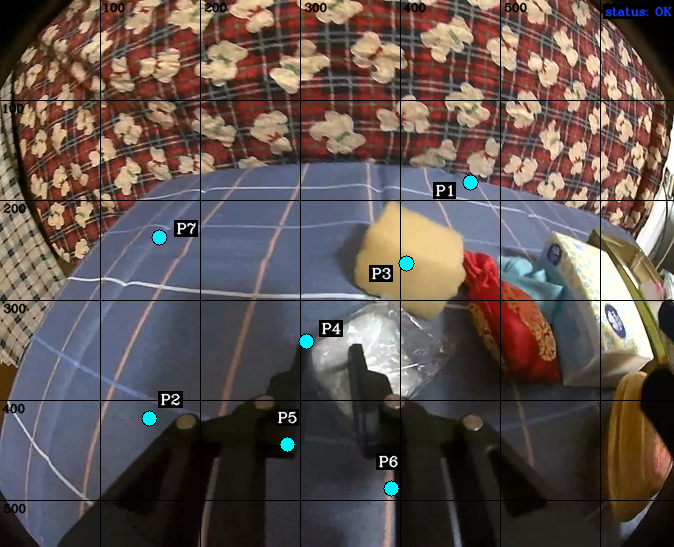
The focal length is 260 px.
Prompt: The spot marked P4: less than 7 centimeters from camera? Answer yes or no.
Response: no

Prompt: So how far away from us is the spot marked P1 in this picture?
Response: 33.2 centimeters

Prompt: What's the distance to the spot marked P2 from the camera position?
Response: 11.2 centimeters

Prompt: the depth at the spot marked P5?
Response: 6.3 centimeters

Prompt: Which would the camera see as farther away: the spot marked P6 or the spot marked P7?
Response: the spot marked P7

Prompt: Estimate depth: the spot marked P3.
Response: 14.3 centimeters

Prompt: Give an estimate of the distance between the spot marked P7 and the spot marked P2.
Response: 20.1 centimeters

